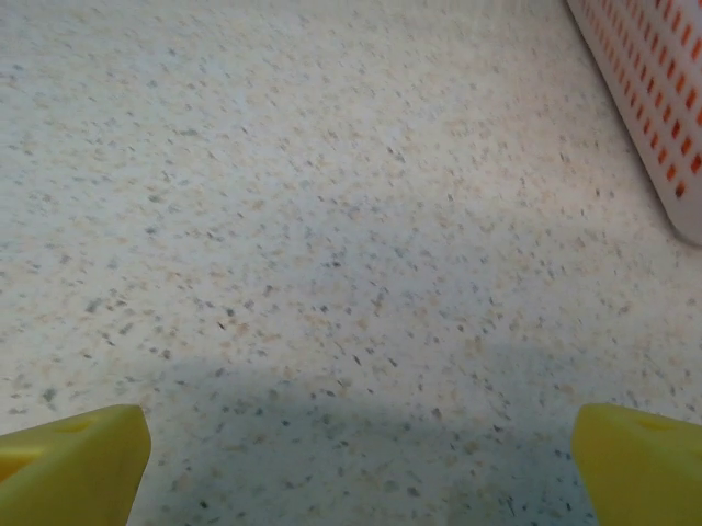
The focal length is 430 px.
I'd like the distance from the camera to the point at <407, 338>.
a: 15.0 centimetres b: 22.0 centimetres c: 10.2 centimetres d: 32.5 centimetres
=> a
distance camera the point at <333, 331>
a: 14.9 centimetres b: 23.6 centimetres
=> a
Find the distance between the point at <449, 67> and the camera.
a: 25.4 centimetres b: 39.5 centimetres
=> a
Please tell me whether the point at <242, 225> or the point at <65, 68> is farther from the camera.
a: the point at <242, 225> b: the point at <65, 68>
=> b
How far is the point at <449, 67> to the point at <242, 225>?
a: 31.4 centimetres b: 59.9 centimetres c: 16.5 centimetres d: 114.2 centimetres
=> c
What is the distance between the point at <333, 331> and the point at <495, 239>, measured point to point?
a: 8.0 centimetres b: 13.2 centimetres
=> a
